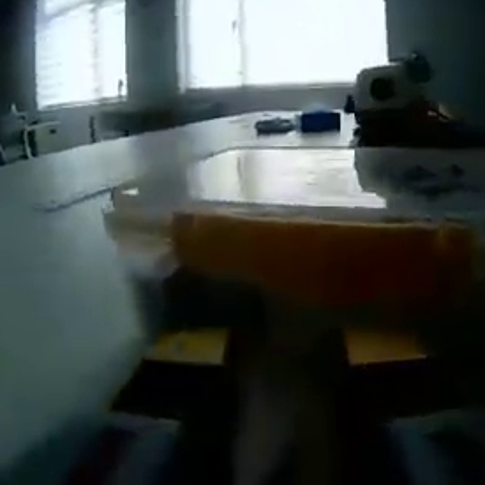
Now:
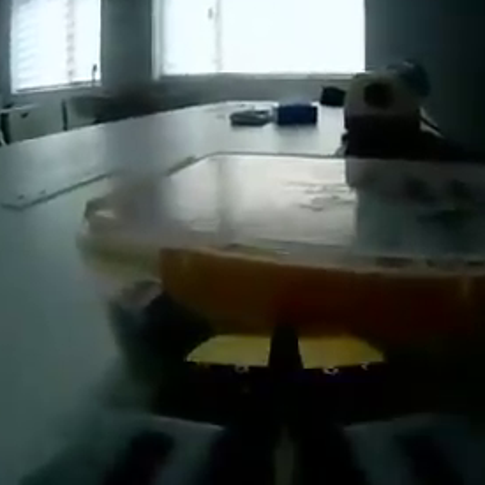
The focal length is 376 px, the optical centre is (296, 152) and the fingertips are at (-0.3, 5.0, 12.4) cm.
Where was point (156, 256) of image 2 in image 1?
[169, 221]
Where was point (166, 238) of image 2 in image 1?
[186, 208]
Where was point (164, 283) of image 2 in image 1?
[177, 247]
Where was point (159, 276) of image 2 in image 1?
[172, 240]
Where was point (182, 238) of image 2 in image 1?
[200, 207]
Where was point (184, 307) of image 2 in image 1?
[200, 274]
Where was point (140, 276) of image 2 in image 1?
[161, 245]
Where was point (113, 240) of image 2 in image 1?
[139, 213]
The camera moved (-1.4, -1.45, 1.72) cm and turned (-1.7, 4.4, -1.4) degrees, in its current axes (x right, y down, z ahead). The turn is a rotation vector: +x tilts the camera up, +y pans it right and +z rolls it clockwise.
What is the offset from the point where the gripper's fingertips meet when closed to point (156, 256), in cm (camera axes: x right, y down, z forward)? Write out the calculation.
In image 1: (169, 221)
Lens distortion: too large to triangulate
Estimated depth: about 14.5 cm
Right of the camera: about -5.9 cm
Down from the camera: about 4.3 cm
From the fingertips = (right, down, depth) - fingertips = (-5.9, 4.3, 14.5) - (-0.3, 5.0, 12.4) = (-5.6, -0.7, 2.1) cm
Between the fingers? no
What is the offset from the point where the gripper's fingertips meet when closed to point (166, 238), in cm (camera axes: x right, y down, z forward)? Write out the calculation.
In image 1: (186, 208)
Lens distortion: too large to triangulate
Estimated depth: about 14.9 cm
Right of the camera: about -5.5 cm
Down from the camera: about 3.6 cm
From the fingertips = (right, down, depth) - fingertips = (-5.5, 3.6, 14.9) - (-0.3, 5.0, 12.4) = (-5.2, -1.4, 2.5) cm
Between the fingers? no
